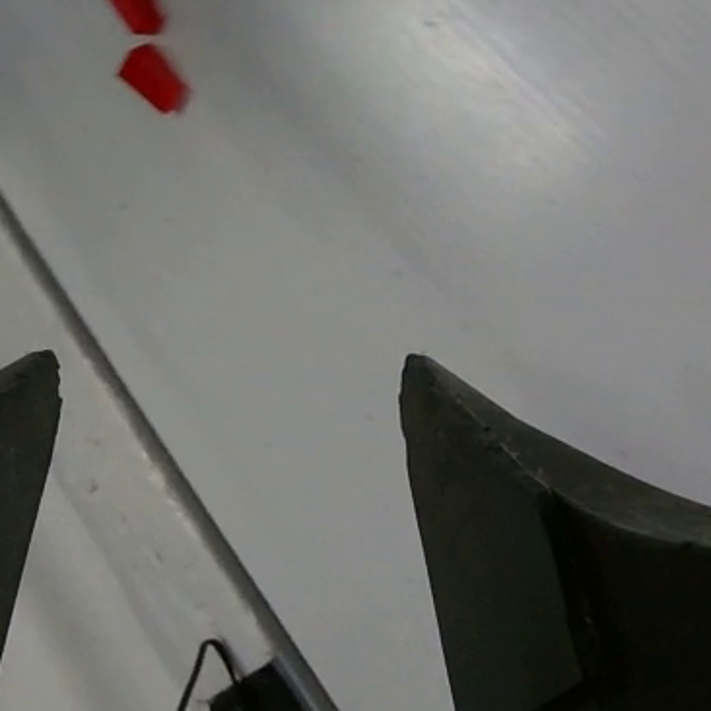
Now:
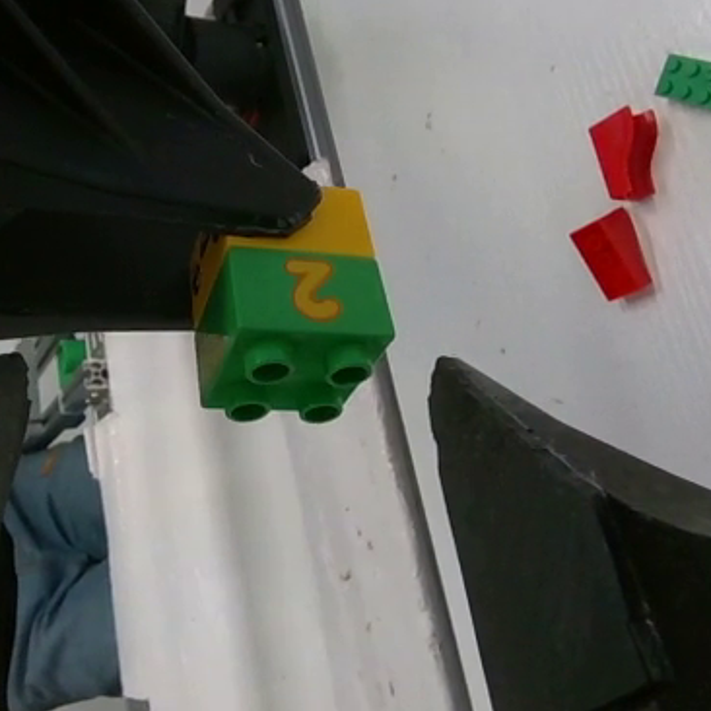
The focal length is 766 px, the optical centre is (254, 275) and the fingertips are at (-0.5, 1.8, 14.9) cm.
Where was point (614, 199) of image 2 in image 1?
[137, 35]
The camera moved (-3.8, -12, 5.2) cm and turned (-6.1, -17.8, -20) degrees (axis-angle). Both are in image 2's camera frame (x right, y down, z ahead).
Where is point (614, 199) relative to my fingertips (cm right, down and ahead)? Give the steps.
Same point in image 1: (137, 35)
Lens distortion: small
Without the rotation = (137, 35) rotated by (6.1, 17.8, 20) degrees = (483, -47)
Shift in y = -47 − 199 = -246 px
Pixels from centre = -47 − 275 = -322 px
Depth = (focal length × move down − pixels from centre × move ahead) ÷ shift = (766 × (-12) − (-322) × 5.2) ÷ (-246) = (-9192 − (-1674.4)) ÷ (-246) = -7517.6 ÷ (-246) = 30.6 cm
Right of the camera = (x − centre x) × depth ÷ focal length = (614 − 254) × 30.6 ÷ 766 = 14.4 cm
Down from the camera = (y − centre y) × depth ÷ focal length = (199 − 275) × 30.6 ÷ 766 = -3.0 cm
Offset = (right, down, depth) − fingertips = (14.4, -3.0, 30.6) − (-0.5, 1.8, 14.9) = (14.9, -4.8, 15.7) cm
Between the fingers? no
